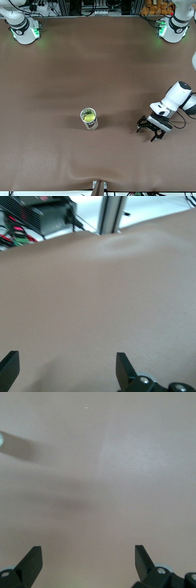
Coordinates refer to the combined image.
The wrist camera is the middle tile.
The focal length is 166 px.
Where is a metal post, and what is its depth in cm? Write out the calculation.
Location: (111, 215)
Edge pixels: (99, 212), (121, 217)
Span in pixels = √((121 − 99)² + (217 − 212)²) = 23 px
Physical span ≈ 4.9 cm
Depth = focal length × physical span / span in pixels = 166 × 4.9 / 23 = 35.4 cm
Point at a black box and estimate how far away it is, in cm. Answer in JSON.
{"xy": [39, 213], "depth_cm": 37.2}
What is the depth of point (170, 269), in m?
0.34
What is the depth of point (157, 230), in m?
0.45
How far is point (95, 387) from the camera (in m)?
0.19
